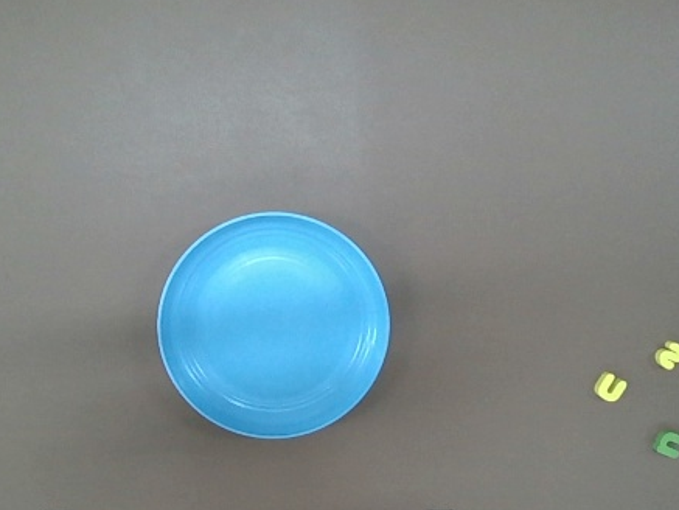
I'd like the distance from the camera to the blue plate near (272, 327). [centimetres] 52.6 centimetres
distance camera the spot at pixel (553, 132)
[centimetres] 55.1 centimetres
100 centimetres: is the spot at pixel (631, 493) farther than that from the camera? no
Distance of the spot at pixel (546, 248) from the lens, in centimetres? 56.0 centimetres
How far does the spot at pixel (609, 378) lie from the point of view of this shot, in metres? 0.576 metres
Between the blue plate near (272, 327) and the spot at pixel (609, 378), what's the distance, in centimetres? 32.0 centimetres
